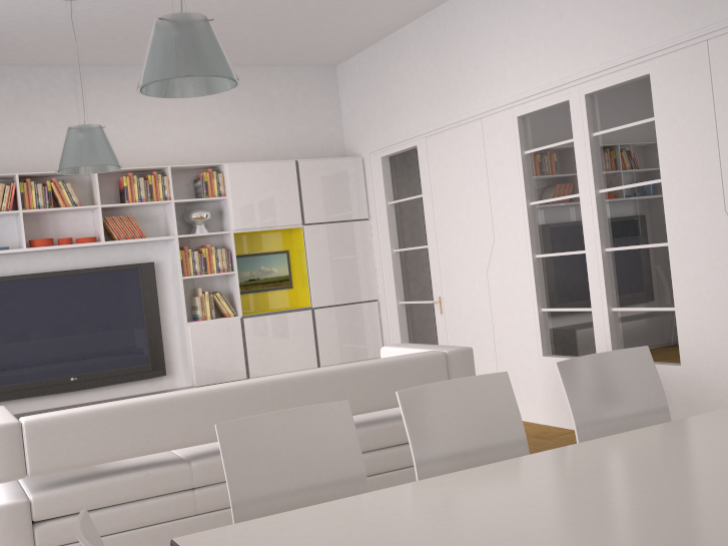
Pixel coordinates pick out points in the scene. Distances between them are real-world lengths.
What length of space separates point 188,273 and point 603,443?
5.95m

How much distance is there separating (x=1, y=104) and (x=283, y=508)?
20.6 ft

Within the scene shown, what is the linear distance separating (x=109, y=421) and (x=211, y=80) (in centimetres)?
166

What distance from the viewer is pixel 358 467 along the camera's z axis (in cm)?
295

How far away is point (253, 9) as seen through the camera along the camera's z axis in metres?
7.07

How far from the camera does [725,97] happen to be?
5116 mm

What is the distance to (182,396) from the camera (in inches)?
168

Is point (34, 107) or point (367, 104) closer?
point (34, 107)

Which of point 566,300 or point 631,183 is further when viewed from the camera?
point 566,300

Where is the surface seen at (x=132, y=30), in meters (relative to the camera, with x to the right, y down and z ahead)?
(-1.91, -2.00, 7.26)

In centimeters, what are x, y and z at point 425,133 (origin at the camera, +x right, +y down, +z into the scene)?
(54, -124, 795)

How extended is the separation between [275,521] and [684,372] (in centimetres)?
392

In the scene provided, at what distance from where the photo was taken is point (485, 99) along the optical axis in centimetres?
714

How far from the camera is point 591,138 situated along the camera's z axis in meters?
6.14

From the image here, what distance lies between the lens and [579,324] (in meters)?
6.48

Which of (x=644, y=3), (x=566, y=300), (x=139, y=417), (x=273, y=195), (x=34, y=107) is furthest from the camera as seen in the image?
(x=273, y=195)

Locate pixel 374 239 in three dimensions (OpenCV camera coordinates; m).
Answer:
(0.10, -0.34, 9.06)

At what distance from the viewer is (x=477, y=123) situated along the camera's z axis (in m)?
7.27

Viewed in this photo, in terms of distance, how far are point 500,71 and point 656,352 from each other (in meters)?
2.50

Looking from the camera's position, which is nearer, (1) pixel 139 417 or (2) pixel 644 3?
(1) pixel 139 417

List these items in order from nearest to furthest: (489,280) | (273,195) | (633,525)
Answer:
(633,525)
(489,280)
(273,195)

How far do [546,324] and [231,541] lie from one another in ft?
16.1

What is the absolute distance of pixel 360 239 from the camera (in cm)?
902
